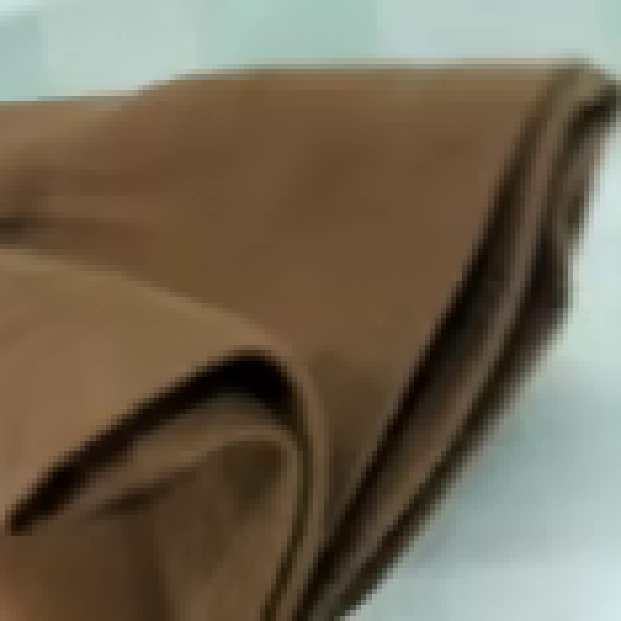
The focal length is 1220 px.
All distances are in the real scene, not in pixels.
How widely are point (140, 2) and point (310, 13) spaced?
41mm

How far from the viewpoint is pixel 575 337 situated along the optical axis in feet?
0.747

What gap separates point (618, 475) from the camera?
0.751 ft

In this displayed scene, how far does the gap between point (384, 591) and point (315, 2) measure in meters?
0.122

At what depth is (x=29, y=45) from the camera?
27.5 cm

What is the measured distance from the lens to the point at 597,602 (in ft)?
0.781

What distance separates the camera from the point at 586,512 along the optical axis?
0.768 feet

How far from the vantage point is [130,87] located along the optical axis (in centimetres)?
26.5

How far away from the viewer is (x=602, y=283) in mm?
222

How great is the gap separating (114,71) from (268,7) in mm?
42

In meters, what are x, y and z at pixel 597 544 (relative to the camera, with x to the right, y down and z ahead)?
(0.055, 0.045, 0.235)

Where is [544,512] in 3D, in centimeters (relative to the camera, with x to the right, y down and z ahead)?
(4.5, 3.9, 23.8)

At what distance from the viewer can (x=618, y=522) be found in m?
0.232

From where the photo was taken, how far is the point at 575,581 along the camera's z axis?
0.784 feet

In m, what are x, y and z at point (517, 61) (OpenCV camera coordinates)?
(0.036, -0.043, 0.222)
